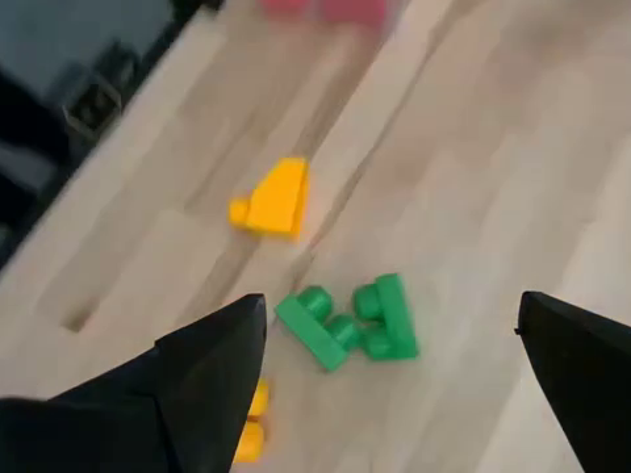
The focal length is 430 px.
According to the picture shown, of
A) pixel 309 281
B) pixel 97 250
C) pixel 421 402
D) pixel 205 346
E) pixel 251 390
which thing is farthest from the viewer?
pixel 97 250

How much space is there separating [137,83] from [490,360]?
40.8 cm

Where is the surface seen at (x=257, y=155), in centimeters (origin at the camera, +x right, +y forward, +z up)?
(-5.2, 39.1, 7.3)

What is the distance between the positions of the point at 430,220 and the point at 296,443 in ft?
0.682

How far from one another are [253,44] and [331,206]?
18.8cm

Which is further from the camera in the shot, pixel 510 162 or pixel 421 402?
pixel 510 162

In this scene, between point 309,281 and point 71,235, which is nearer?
point 309,281

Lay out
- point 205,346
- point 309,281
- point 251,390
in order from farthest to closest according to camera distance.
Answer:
point 309,281, point 251,390, point 205,346

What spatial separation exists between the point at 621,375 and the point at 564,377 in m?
0.014

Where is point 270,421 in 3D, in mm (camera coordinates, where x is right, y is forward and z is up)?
(-34, 330, -143)

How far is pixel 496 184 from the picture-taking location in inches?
14.05

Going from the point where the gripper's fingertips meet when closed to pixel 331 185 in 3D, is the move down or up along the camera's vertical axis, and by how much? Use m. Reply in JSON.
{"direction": "up", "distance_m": 0.063}

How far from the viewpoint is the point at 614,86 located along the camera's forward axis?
36.8cm

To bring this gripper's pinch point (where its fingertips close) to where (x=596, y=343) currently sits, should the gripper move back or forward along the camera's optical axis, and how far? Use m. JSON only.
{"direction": "back", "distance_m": 0.031}

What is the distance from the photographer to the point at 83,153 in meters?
0.412

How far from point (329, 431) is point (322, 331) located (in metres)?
0.079

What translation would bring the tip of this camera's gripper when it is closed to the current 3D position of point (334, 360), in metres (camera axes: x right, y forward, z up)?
(-0.006, 0.199, -0.071)

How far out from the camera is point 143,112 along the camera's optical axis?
417 mm

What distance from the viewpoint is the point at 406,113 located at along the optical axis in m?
0.385

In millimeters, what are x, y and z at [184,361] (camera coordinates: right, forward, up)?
(-21, 69, -20)

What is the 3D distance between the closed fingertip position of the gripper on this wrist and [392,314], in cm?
21.1

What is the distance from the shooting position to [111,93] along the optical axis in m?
0.397

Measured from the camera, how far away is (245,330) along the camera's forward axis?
0.291ft

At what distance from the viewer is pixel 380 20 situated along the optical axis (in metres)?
0.396

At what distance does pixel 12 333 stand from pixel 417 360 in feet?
1.098

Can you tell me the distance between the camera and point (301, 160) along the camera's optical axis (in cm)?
38.4

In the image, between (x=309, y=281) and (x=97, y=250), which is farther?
(x=97, y=250)
